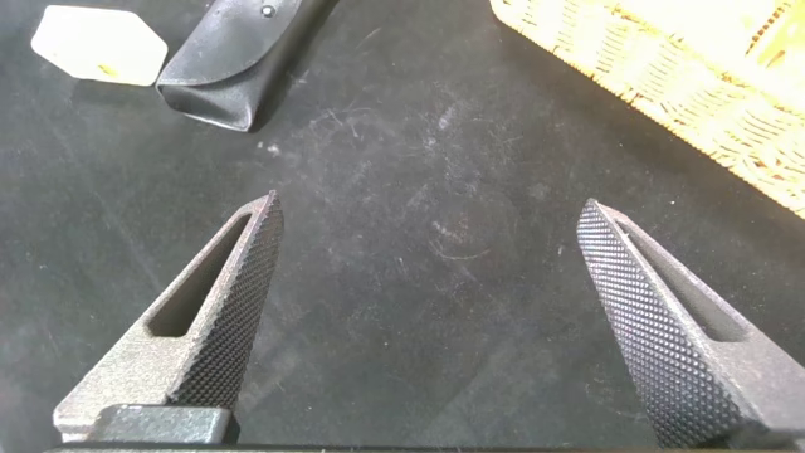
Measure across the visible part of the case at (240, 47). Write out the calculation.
Actual span ≈ 7.0 cm
Endpoints: (200, 22), (280, 73)
Span in pixels = √((280 − 200)² + (73 − 22)²) = 95 px
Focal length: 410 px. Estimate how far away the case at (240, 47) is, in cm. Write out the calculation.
Depth = focal length × actual span / span in pixels = 410 × 7.0 / 95 = 30.2 cm
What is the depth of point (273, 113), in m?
0.310
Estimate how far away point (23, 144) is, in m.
0.345
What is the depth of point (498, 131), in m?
0.276
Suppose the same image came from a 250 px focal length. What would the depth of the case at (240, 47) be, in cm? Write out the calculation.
Depth = focal length × actual span / span in pixels = 250 × 7.0 / 95 = 18.4 cm
